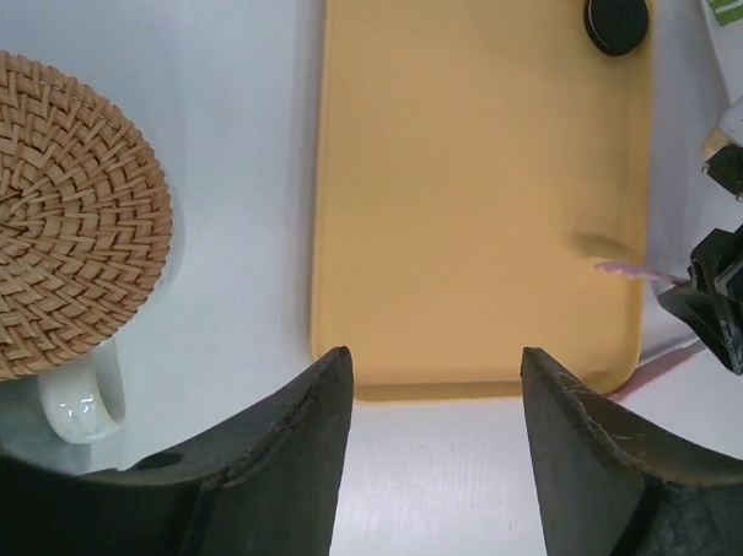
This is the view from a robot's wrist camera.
Which is closer to the robot gripper's fingertips: the woven coaster near (x=47, y=211), or the tan board near (x=484, y=162)?
Answer: The woven coaster
The tan board near (x=484, y=162) doesn't move. Which way, right or left, does the white mug handle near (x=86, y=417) need to travel in the image to reach it?
Answer: Right
Would you say the white mug handle is closer to the viewer than the tan board near (x=484, y=162), or farther from the viewer?
Answer: Closer
